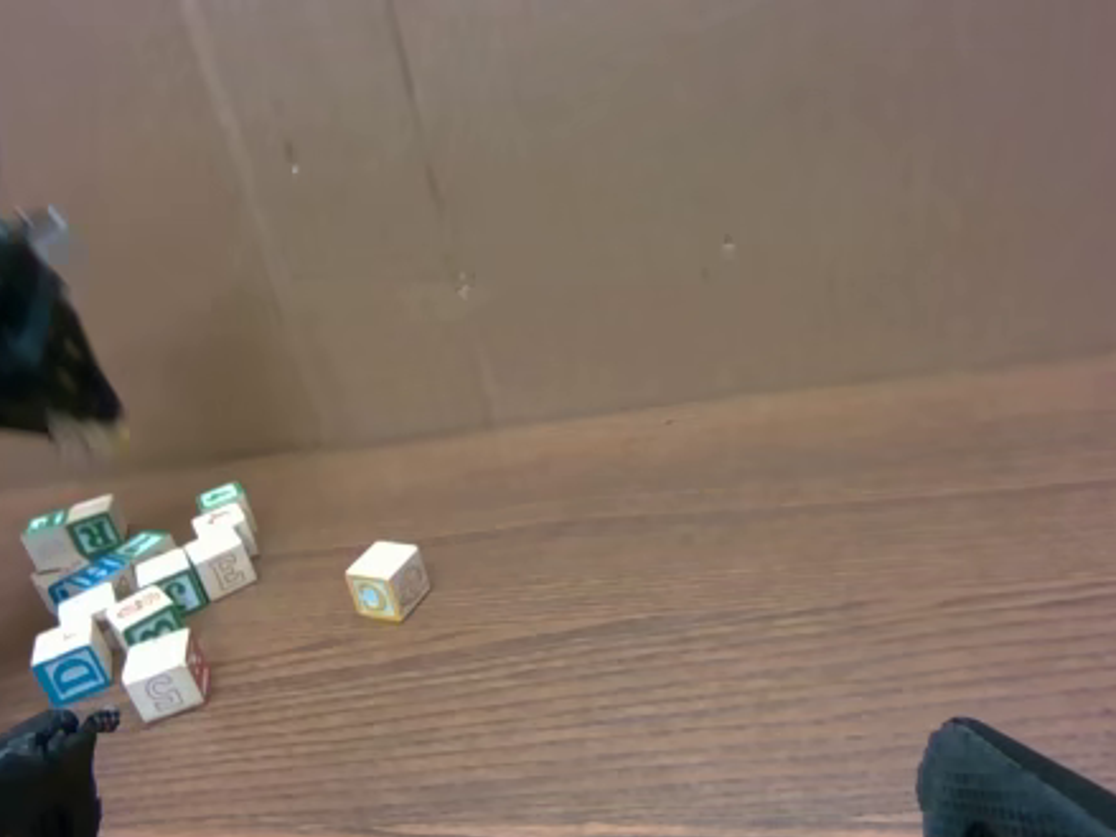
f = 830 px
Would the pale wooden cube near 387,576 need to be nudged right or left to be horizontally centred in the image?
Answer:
Right.
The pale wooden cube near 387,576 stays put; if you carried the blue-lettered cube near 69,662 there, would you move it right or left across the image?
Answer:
Right.
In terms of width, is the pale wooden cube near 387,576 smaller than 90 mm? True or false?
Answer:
True.
